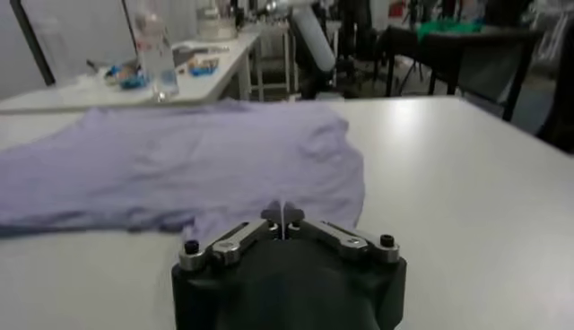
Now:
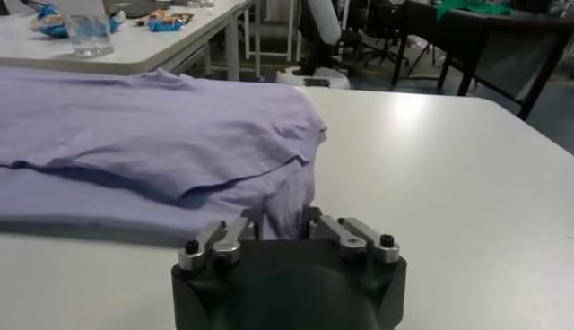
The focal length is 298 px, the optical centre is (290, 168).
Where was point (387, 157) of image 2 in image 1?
[386, 133]
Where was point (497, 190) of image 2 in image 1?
[452, 142]
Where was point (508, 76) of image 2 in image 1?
[488, 83]
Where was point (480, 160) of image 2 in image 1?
[444, 130]
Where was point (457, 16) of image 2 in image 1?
[435, 37]
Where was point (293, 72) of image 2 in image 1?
[296, 99]
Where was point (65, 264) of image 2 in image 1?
[235, 187]
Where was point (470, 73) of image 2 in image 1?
[453, 83]
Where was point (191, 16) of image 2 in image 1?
[217, 60]
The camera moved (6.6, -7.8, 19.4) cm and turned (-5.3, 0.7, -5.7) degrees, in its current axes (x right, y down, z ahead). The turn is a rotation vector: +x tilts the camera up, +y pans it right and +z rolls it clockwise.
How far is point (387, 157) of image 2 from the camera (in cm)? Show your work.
Match in image 1: (386, 133)
Lens distortion: small
Corrected for the turn = (386, 133) rotated by (5.3, -0.7, 5.7) degrees = (388, 115)
Disparity in y = 115 - 157 = -42 px
Pixels from centre = 115 - 168 = -53 px
Depth = (focal length * move down - pixels from centre * move ahead) / disparity = (298 * (-7.8) - (-53) * 19.4) / (-42) = (-2324.4 - (-1028.2)) / (-42) = -1296.2 / (-42) = 30.9 cm
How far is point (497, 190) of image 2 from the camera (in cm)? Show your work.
Match in image 1: (452, 142)
Lens distortion: small
Corrected for the turn = (452, 142) rotated by (5.3, -0.7, 5.7) degrees = (452, 130)
Disparity in y = 130 - 190 = -60 px
Pixels from centre = 130 - 168 = -38 px
Depth = (focal length * move down - pixels from centre * move ahead) / disparity = (298 * (-7.8) - (-38) * 19.4) / (-60) = (-2324.4 - (-737.2)) / (-60) = -1587.2 / (-60) = 26.5 cm
